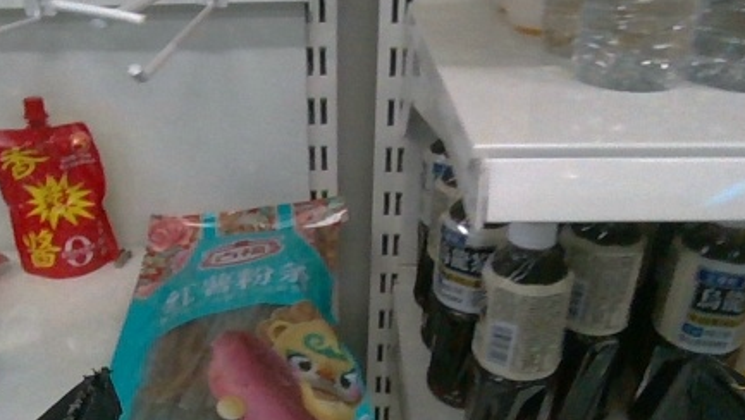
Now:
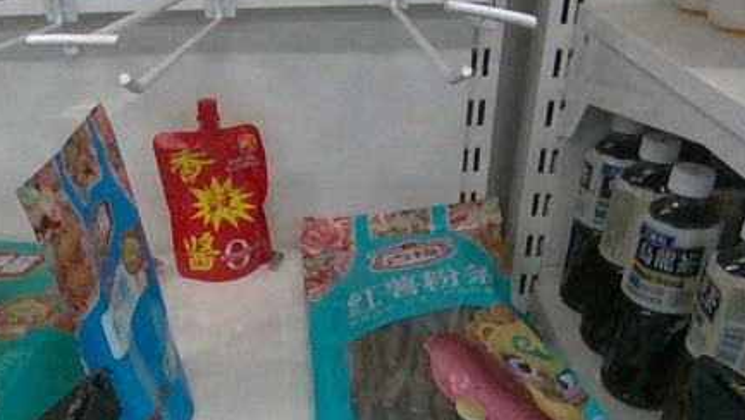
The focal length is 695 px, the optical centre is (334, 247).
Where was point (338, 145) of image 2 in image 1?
[181, 143]
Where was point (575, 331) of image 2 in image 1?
[416, 330]
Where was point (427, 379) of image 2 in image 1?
[206, 376]
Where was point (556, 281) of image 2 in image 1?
[411, 280]
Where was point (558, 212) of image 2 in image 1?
[409, 211]
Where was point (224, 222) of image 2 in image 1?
[62, 220]
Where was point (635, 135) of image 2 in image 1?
hidden
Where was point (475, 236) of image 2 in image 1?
[311, 234]
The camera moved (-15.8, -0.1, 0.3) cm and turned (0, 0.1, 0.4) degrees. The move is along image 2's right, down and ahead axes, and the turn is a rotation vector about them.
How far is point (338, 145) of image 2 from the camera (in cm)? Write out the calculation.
Same point in image 1: (181, 143)
Lens distortion: small
Corrected for the turn = (181, 143) rotated by (0, -0.1, -0.4) degrees = (179, 144)
Disparity in x = 179 - 338 = -159 px
Pixels from centre = 179 - 334 = -155 px
Depth = (focal length × move right - pixels from centre × move ahead) / disparity = (695 × (-15.8) - (-155) × 0.3) / (-159) = (-10981 - (-46.5)) / (-159) = -10934.5 / (-159) = 68.8 cm
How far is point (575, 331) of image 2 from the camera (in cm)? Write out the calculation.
Same point in image 1: (416, 330)
Lens distortion: small
Corrected for the turn = (416, 330) rotated by (0, -0.1, -0.4) degrees = (415, 329)
Disparity in x = 415 - 575 = -160 px
Pixels from centre = 415 - 334 = 81 px
Depth = (focal length × move right - pixels from centre × move ahead) / disparity = (695 × (-15.8) - 81 × 0.3) / (-160) = (-10981 - 24.3) / (-160) = -11005.3 / (-160) = 68.8 cm
